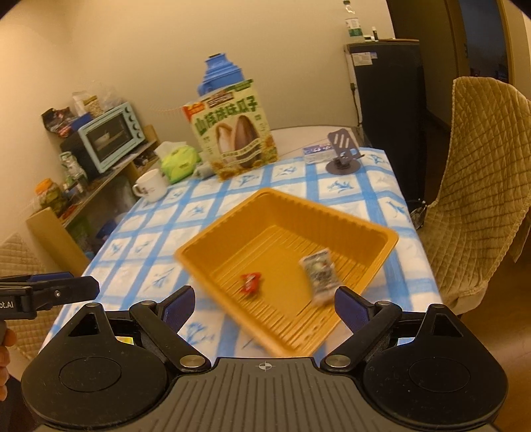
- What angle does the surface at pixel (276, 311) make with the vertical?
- 89 deg.
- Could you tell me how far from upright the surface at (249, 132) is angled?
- 2 deg.
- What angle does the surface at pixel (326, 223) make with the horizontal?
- 76 deg.
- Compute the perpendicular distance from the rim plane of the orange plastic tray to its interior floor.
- 0.064 metres.
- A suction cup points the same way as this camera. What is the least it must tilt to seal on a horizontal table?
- 55 deg.
